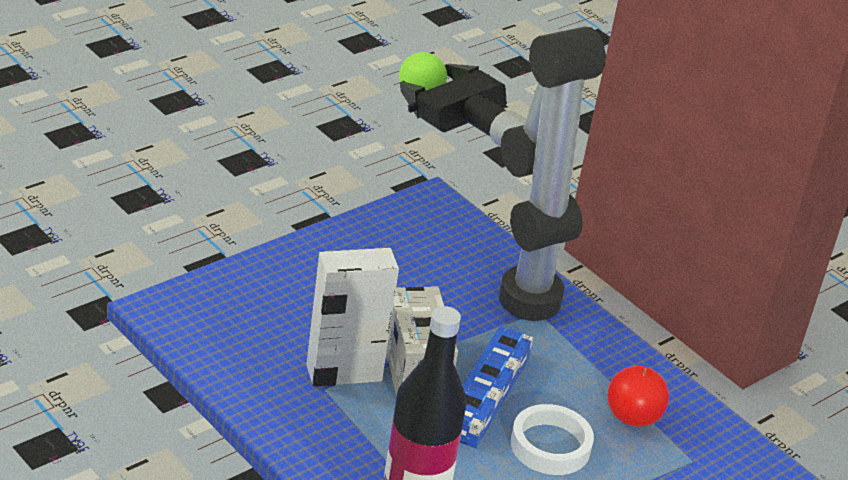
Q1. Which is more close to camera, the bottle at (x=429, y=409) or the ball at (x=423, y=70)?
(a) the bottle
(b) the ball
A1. (a)

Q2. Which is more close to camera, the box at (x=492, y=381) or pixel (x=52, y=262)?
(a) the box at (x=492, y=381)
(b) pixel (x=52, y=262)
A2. (a)

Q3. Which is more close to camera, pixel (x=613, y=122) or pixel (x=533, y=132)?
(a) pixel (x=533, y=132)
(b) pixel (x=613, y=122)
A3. (a)

